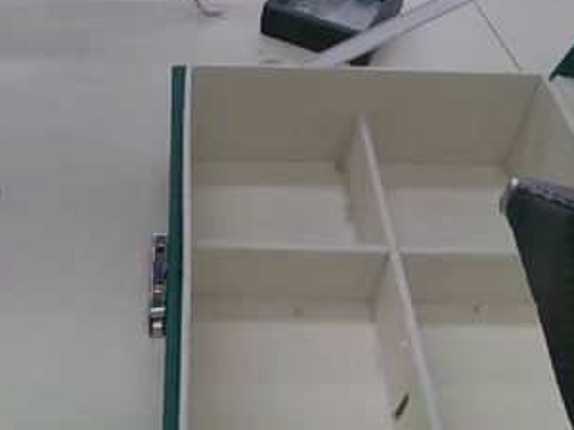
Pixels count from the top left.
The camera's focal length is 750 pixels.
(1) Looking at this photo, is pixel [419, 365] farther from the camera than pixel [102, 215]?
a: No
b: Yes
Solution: a
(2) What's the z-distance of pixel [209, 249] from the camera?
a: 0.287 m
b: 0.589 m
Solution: a
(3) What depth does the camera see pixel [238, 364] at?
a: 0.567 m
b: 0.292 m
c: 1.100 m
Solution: b
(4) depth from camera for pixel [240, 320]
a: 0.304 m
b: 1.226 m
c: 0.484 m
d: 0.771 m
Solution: a
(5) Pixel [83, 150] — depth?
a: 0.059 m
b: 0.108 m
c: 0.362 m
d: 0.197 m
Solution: c
